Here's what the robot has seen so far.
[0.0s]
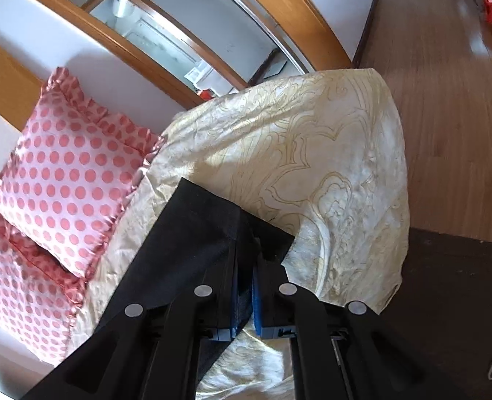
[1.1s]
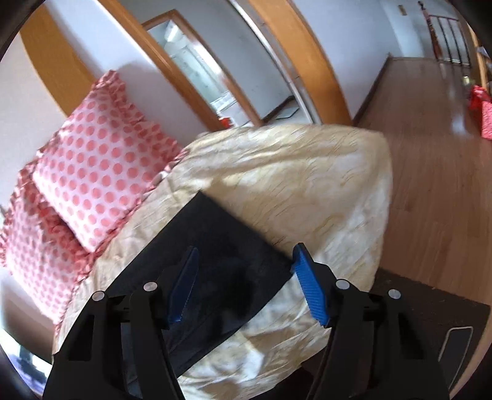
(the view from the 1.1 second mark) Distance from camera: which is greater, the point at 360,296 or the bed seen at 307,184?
the bed seen at 307,184

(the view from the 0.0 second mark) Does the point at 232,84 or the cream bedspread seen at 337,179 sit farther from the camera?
the point at 232,84

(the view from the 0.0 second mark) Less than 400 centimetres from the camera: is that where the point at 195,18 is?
yes

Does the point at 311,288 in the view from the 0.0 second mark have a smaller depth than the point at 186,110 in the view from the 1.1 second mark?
yes

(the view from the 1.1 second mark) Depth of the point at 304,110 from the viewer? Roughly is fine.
139 centimetres

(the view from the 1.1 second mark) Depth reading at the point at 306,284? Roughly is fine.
9 centimetres

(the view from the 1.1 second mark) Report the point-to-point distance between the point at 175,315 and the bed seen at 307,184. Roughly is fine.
14 centimetres

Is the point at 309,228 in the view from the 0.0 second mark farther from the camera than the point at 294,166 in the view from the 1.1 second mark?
no

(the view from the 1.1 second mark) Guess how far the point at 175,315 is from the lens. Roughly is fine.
7 centimetres

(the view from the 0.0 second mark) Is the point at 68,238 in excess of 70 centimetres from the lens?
no

